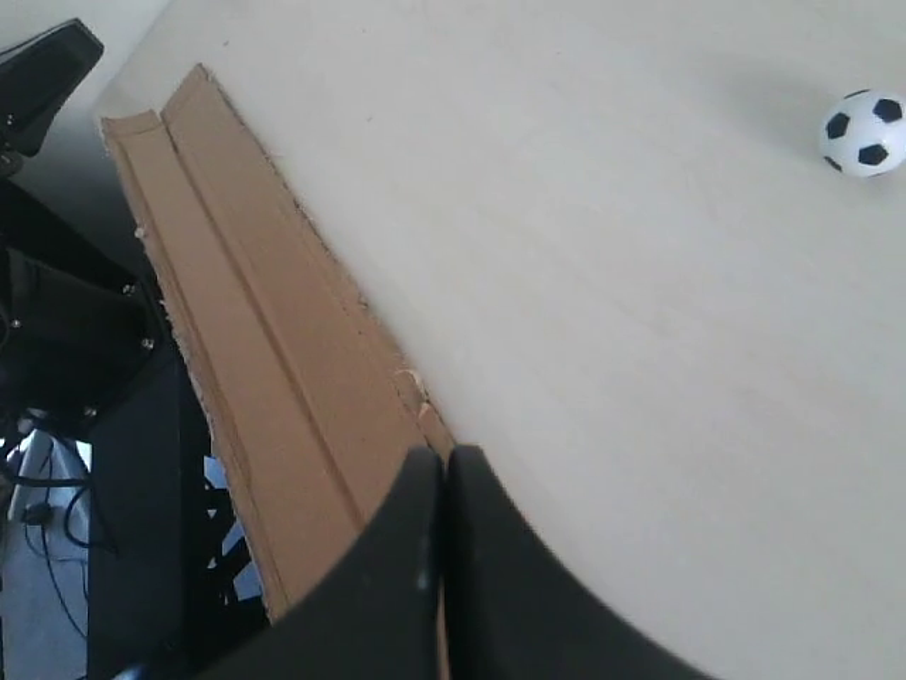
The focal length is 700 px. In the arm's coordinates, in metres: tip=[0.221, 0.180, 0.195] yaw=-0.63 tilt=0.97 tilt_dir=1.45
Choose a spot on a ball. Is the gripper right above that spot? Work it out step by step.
Ball: at (862, 135)
Spot straight below the gripper: (748, 585)
Error right in the picture ~ 0.079 m
Error up in the picture ~ 0.164 m
Picture right, in the arm's axes = (cos(yaw), sin(yaw)) = (cos(-0.63), sin(-0.63)) = (0.808, -0.589)
Picture up, in the arm's axes = (-sin(yaw), cos(yaw)) = (0.589, 0.808)
Move = error right * picture right + error up * picture up = 0.079 * (0.808, -0.589) + 0.164 * (0.589, 0.808) = (0.160, 0.086) m
Goal = tip + move = (0.221, 0.180) + (0.160, 0.086) = (0.381, 0.266) m
Length of the move = sqrt(0.160**2 + 0.086**2) = 0.182 m
Lined up (within 0.02 m)? 0.182 >= 0.02, so no
